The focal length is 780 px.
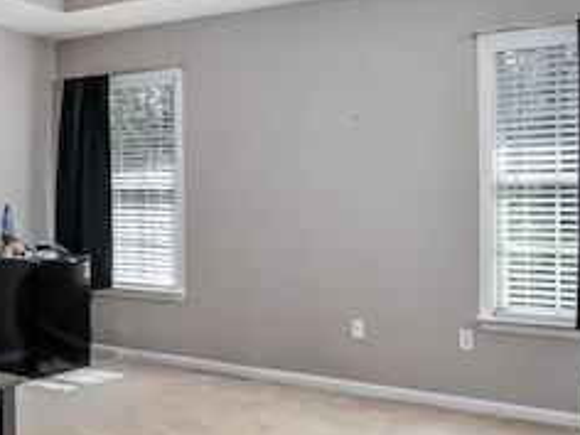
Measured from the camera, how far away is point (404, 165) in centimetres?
464

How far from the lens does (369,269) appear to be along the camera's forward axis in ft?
15.6

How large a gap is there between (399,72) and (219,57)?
1.20m

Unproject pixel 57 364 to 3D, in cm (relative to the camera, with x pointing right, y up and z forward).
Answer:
(-155, -98, 501)

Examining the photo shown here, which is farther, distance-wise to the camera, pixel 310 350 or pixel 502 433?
pixel 310 350

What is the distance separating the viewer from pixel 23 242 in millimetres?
5242

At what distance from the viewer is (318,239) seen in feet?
16.1

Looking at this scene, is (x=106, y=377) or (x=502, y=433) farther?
(x=106, y=377)

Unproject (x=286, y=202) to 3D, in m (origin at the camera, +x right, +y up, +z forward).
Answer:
(-0.05, 0.09, 4.98)

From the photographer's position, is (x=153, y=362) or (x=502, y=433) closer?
(x=502, y=433)

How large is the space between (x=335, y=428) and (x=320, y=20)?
239 centimetres

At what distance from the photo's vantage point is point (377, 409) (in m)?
4.49

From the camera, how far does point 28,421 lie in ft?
12.9

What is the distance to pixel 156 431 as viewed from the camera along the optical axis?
153 inches

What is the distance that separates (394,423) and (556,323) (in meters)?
0.99

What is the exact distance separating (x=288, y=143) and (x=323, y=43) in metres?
0.64

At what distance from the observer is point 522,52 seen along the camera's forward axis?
4426mm

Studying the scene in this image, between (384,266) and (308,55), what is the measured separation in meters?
1.36

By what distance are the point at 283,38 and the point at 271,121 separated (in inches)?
20.7

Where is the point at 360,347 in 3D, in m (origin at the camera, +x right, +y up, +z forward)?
(0.38, -0.77, 4.80)

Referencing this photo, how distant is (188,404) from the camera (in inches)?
173
